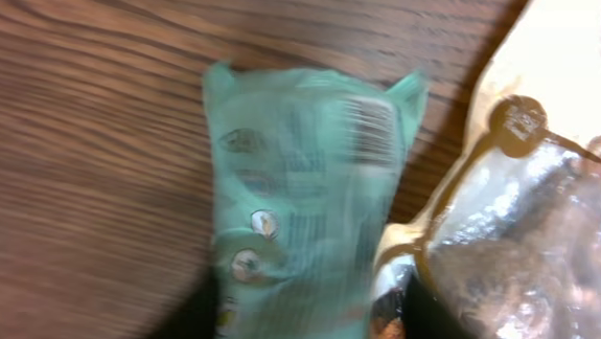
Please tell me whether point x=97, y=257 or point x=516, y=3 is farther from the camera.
point x=97, y=257
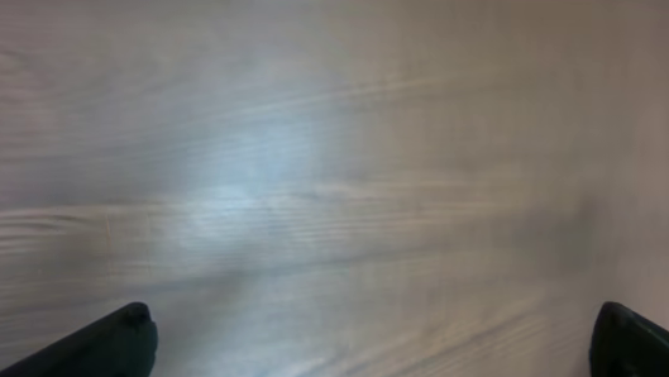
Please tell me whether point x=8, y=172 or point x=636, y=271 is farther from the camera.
point x=636, y=271
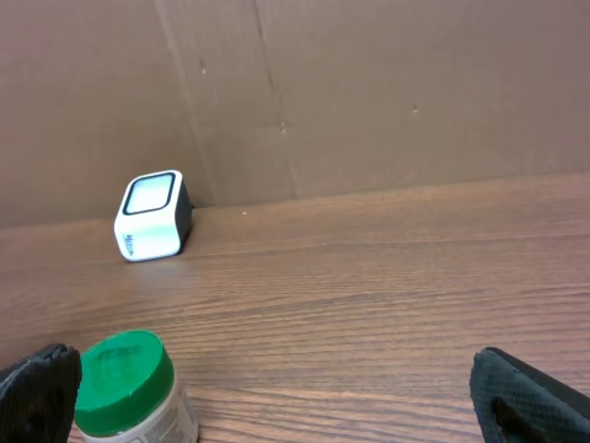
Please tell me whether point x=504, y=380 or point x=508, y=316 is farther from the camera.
point x=508, y=316
